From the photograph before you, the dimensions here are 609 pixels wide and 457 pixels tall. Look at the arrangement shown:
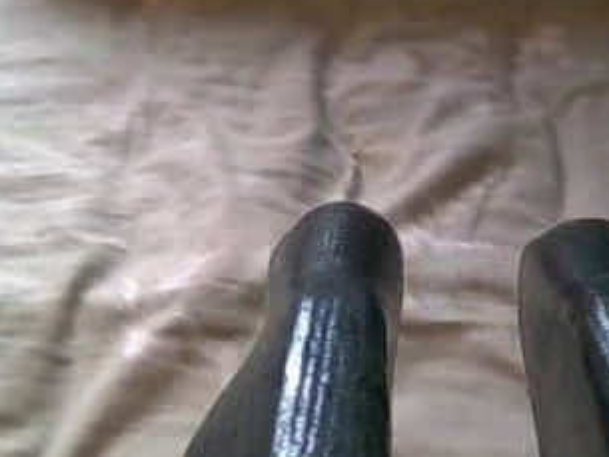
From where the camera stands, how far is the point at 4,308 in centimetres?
44.4

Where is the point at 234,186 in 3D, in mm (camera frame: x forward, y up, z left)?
(499, 25, 41)

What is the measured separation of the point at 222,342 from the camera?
413mm

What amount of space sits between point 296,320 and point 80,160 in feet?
1.569

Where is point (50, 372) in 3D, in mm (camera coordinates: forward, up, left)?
(413, -70, 122)

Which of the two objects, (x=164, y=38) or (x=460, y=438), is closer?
(x=460, y=438)

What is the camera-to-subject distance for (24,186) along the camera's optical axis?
1.691ft

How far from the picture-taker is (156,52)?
612mm

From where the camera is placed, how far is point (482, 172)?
1.611 feet

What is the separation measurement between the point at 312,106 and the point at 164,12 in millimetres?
175

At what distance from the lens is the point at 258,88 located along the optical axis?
0.571 metres

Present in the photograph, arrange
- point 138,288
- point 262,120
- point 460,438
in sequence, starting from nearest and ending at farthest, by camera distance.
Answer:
point 460,438 < point 138,288 < point 262,120

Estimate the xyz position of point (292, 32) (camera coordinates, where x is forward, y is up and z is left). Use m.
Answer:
(0.619, 0.149, 0.008)

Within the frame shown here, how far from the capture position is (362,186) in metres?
0.491

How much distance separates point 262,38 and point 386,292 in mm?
552

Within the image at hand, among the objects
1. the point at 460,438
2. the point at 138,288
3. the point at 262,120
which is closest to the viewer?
the point at 460,438

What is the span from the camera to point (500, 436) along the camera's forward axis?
1.181 feet

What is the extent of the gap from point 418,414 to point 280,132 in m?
0.228

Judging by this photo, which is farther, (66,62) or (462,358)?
(66,62)

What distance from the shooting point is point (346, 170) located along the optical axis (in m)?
0.504

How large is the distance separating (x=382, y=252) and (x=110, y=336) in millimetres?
353

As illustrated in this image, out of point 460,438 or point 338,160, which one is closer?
point 460,438

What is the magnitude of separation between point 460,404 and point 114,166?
0.883 ft
